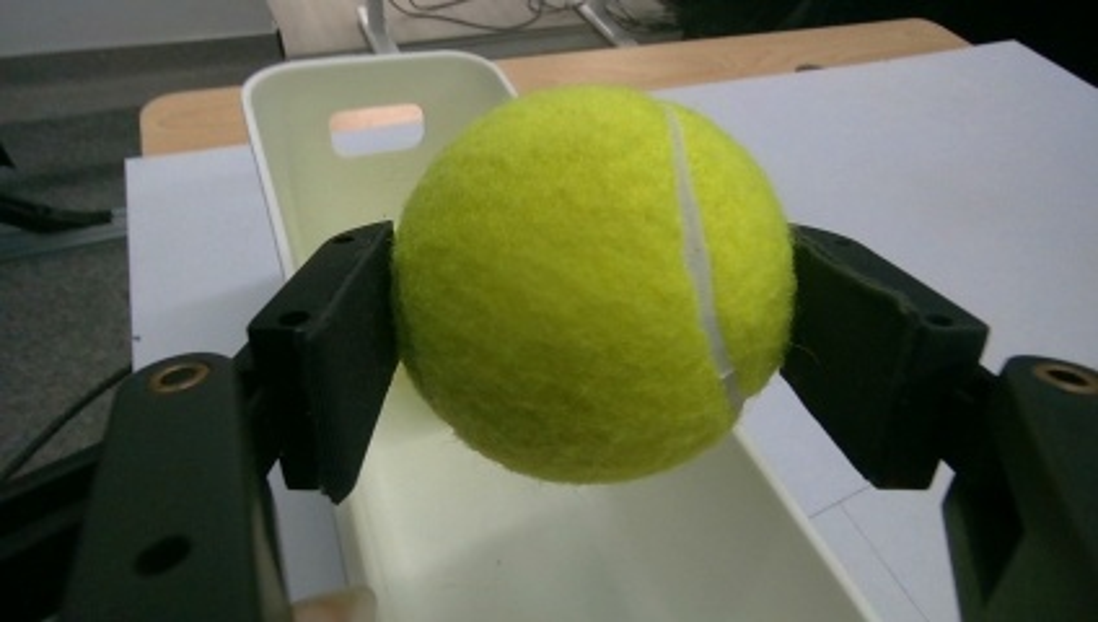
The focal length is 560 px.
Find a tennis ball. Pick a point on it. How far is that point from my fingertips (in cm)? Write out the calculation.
Where the fingertips would meet: at (573, 286), depth ~ 10.8 cm
Tennis ball: at (591, 255), depth ~ 7.9 cm
Ahead = object depth - fingertip depth = 7.9 - 10.8 = -2.9 cm
Right of the fingertips ~ 0.1 cm
Down from the fingertips ~ -0.3 cm
Total distance = sqrt(ahead**2 + right**2 + down**2) = sqrt((-2.9)**2 + 0.1**2 + (-0.3)**2) = 2.9 cm
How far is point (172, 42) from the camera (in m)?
1.499
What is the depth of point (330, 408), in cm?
7.8
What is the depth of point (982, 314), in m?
0.319
